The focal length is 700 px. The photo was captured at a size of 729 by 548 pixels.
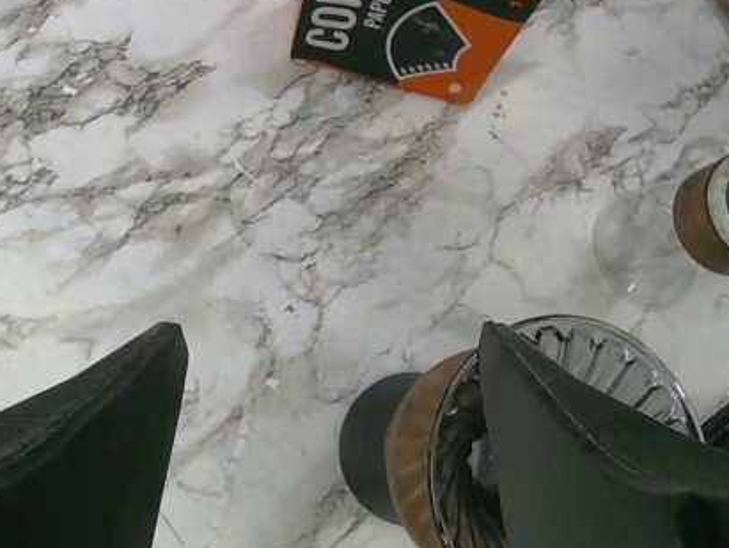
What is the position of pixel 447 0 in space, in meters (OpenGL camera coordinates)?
(0.049, 0.160, -0.401)

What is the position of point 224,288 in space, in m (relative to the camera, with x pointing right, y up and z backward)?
(-0.086, -0.009, -0.430)

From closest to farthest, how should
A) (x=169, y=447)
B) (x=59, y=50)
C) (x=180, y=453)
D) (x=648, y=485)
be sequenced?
(x=648, y=485), (x=169, y=447), (x=180, y=453), (x=59, y=50)

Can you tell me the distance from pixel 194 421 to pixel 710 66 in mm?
485

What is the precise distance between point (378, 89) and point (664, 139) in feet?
0.752

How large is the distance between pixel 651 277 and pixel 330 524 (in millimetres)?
285

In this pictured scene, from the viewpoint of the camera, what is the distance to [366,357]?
0.441 m

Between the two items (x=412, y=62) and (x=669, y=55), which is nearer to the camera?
(x=412, y=62)

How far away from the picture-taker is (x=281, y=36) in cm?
47.5

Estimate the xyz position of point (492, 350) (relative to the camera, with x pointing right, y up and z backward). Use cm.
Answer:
(2.5, -1.5, -13.7)

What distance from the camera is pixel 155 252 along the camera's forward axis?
0.424 m

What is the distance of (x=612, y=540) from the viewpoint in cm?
7.3

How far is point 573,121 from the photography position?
0.517 metres

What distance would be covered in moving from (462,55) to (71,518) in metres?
0.405

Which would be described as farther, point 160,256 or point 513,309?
point 513,309

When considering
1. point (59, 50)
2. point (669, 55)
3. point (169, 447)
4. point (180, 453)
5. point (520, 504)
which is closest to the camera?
point (520, 504)

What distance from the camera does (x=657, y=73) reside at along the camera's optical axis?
0.546m

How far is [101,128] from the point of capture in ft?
1.419

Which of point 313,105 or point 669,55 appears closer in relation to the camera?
point 313,105

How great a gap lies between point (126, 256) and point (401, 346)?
17.9 cm

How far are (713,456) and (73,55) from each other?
1.486ft

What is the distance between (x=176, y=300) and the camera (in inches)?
16.59

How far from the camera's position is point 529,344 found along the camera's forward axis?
0.427 ft
